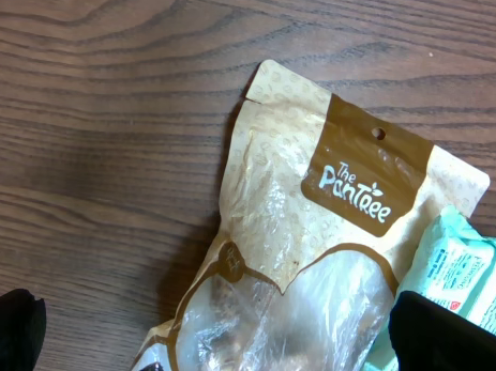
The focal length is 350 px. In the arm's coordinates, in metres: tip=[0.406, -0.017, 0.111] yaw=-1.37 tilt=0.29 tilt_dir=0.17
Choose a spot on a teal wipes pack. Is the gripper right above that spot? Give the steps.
Teal wipes pack: pixel (476, 273)
Where the gripper would land: (201, 211)
Error right in the image: about 0.143 m
Error up in the image: about -0.023 m
Image right, in the arm's axes = (cos(yaw), sin(yaw)) = (cos(-1.37), sin(-1.37)) = (0.199, -0.980)
Image up, in the arm's axes = (-sin(yaw), cos(yaw)) = (0.980, 0.199)
Move = error right * image right + error up * image up = 0.143 * (0.199, -0.980) + (-0.023) * (0.980, 0.199) = (0.006, -0.145) m
Target = tip + move = (0.406, -0.017) + (0.006, -0.145) = (0.412, -0.162) m
Length of the move = sqrt(0.006^2 + (-0.145)^2) = 0.145 m
Lined up (within 0.02 m)? 0.145 >= 0.02, so no
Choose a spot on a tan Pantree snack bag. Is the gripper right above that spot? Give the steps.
Tan Pantree snack bag: pixel (340, 183)
Where the gripper would land: (201, 211)
Error right in the image: about 0.072 m
Error up in the image: about 0.022 m
Image right, in the arm's axes = (cos(yaw), sin(yaw)) = (cos(-1.37), sin(-1.37)) = (0.199, -0.980)
Image up, in the arm's axes = (-sin(yaw), cos(yaw)) = (0.980, 0.199)
Move = error right * image right + error up * image up = 0.072 * (0.199, -0.980) + 0.022 * (0.980, 0.199) = (0.036, -0.066) m
Target = tip + move = (0.406, -0.017) + (0.036, -0.066) = (0.442, -0.083) m
Length of the move = sqrt(0.036^2 + (-0.066)^2) = 0.075 m
Lined up (within 0.02 m)? 0.075 >= 0.02, so no
